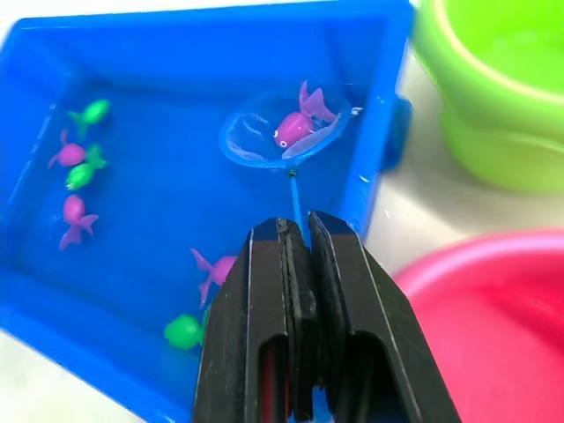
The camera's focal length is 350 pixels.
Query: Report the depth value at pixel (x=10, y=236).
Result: 26.0 cm
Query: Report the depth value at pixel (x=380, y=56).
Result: 14.8 cm
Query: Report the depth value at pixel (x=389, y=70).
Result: 14.4 cm
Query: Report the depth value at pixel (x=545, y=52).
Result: 18.8 cm
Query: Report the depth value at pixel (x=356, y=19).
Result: 15.8 cm
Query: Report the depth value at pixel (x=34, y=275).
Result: 24.5 cm
